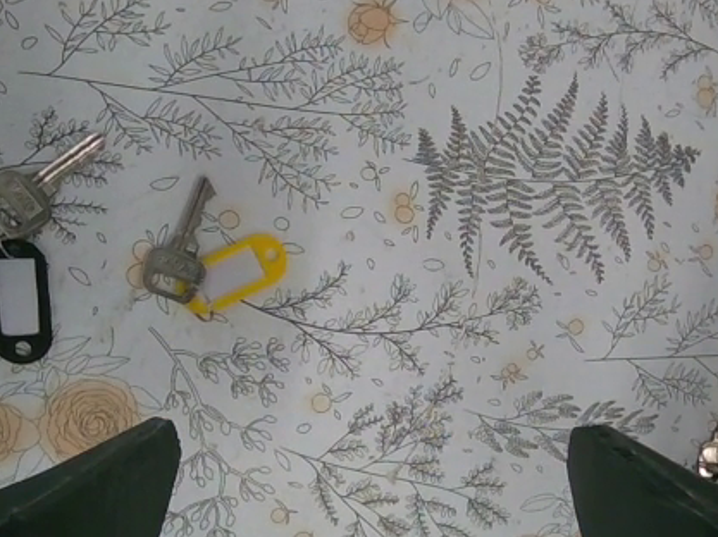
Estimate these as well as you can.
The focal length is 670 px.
### From this photo, how wide is the yellow-tagged key seen at <247, 267>? (in m) Format: JSON
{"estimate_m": 0.022}

### Could you tell me how long the yellow-tagged key seen at <247, 267> is in the real world? (in m) Format: JSON
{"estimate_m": 0.040}

### How far into the scene is the yellow-tagged key seen at <247, 267>, counting from the camera? (in m) Format: JSON
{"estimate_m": 0.284}

### Compute the norm of the vector from the black tag seen at <16, 271> to the yellow-tagged key seen at <247, 267>. (in m) Format: JSON
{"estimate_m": 0.088}

